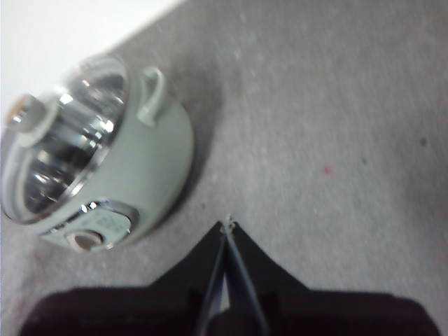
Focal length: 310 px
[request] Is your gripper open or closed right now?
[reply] It looks closed, with the finger tips together.
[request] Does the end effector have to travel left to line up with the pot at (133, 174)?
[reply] Yes.
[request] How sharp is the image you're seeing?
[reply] Somewhat blurry
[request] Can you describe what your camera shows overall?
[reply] A pale green electric cooker with a clear lid and a knob on its front sits at the left on a grey speckled surface. The dark fingers of a gripper reach in from the bottom of the view, and the rest of the surface is mostly bare, apart from a small reddish spot.
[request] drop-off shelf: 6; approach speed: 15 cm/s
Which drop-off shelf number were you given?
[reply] Shelf 6
